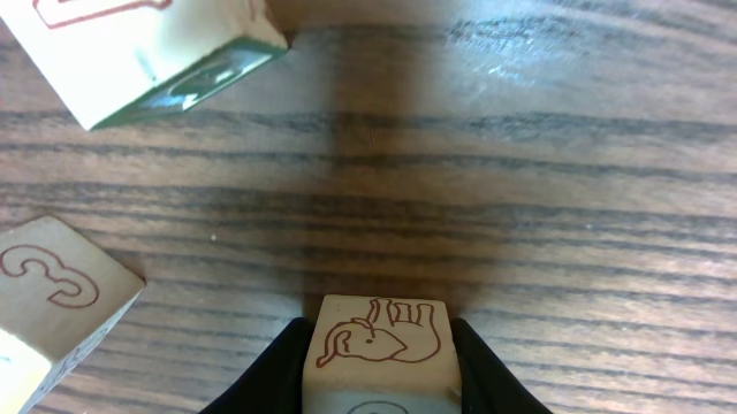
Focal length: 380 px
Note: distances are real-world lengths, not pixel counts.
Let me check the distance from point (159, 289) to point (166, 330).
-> 1.3 cm
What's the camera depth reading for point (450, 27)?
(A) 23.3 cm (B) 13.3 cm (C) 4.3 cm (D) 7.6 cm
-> D
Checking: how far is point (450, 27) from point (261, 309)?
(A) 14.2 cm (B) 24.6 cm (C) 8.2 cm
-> C
